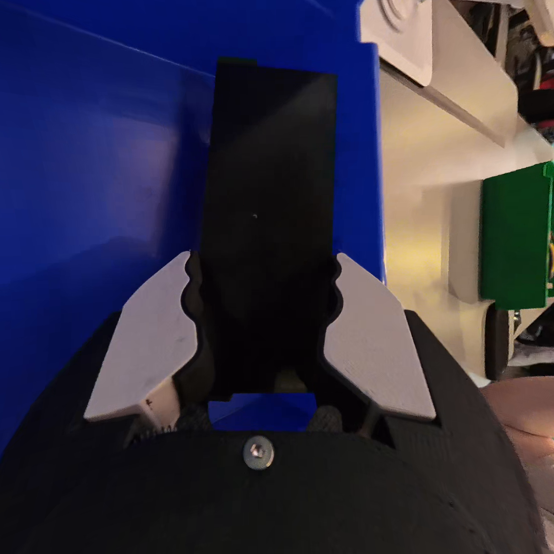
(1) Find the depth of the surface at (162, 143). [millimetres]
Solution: 169mm.
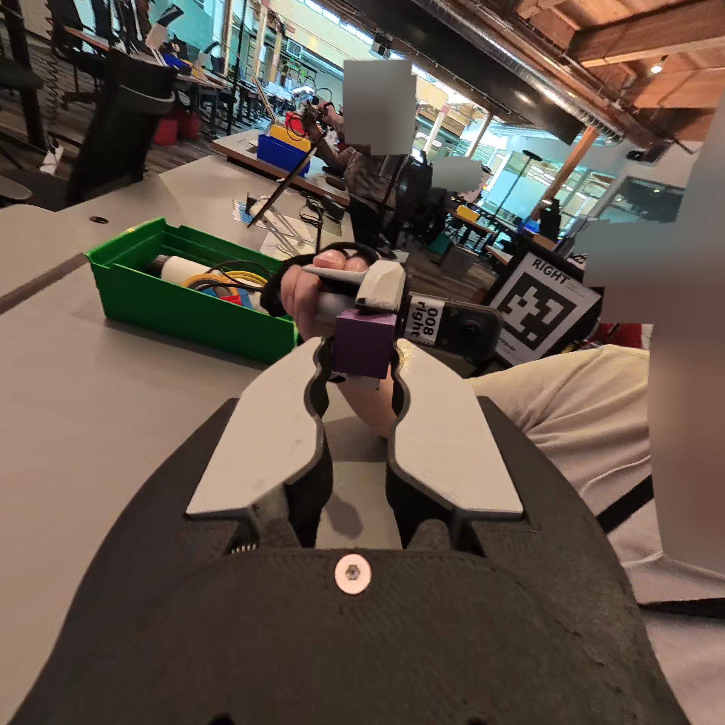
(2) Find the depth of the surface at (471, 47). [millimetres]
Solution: 4736mm.
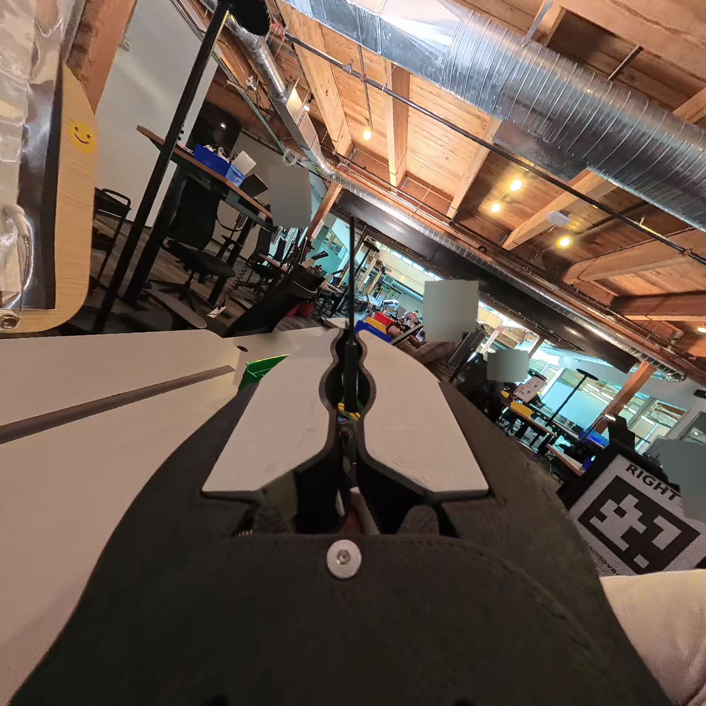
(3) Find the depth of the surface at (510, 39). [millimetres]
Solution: 1809mm.
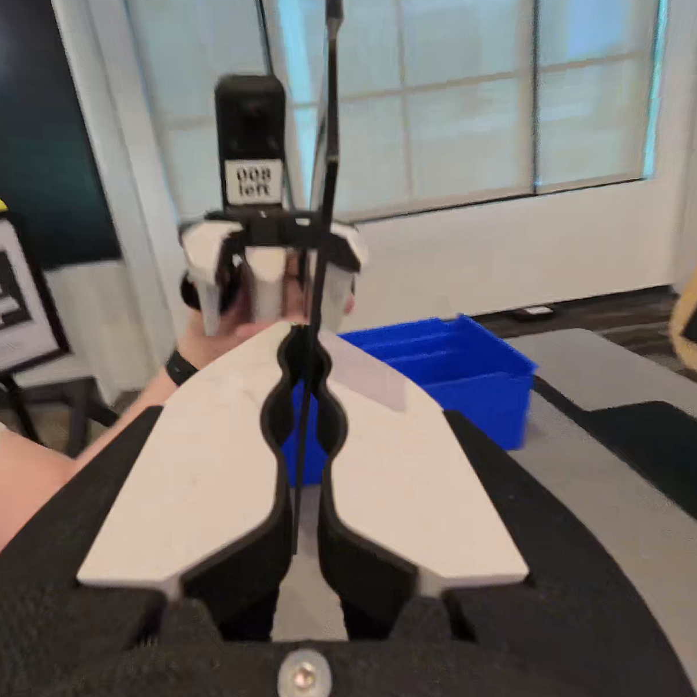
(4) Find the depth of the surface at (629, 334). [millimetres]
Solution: 2703mm.
